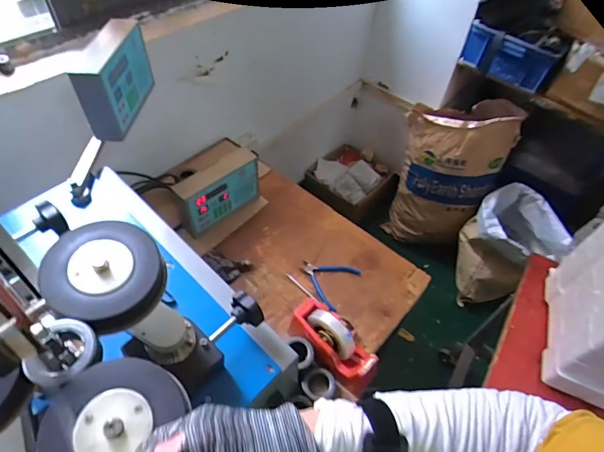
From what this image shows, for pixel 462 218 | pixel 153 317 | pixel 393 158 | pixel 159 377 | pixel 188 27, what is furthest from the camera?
pixel 393 158

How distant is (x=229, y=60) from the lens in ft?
3.722

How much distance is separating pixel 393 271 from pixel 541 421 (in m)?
0.689

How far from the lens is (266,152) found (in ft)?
4.672

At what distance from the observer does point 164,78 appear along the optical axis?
3.326 ft

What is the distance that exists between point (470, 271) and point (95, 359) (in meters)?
1.504

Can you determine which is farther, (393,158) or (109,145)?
(393,158)

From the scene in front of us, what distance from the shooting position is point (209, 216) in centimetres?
100.7

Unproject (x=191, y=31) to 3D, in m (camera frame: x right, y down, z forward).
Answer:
(-0.278, -0.490, 1.000)

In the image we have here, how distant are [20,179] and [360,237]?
80.2 cm

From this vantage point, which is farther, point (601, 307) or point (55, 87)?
point (55, 87)

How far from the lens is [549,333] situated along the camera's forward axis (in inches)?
33.63

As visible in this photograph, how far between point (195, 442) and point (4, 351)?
222mm

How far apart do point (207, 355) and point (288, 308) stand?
364mm

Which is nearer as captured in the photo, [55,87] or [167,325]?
[167,325]

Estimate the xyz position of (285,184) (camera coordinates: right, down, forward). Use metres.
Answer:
(-0.047, -0.120, 1.163)

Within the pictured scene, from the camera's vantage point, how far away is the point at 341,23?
169.3 cm

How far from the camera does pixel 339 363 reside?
80.3 cm

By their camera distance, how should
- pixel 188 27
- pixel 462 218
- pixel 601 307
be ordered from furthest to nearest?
pixel 462 218
pixel 188 27
pixel 601 307

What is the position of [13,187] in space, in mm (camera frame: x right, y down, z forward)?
(-616, -81, 847)

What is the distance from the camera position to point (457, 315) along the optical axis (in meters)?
1.720

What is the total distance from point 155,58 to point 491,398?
3.274ft

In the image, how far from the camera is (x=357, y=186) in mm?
1814
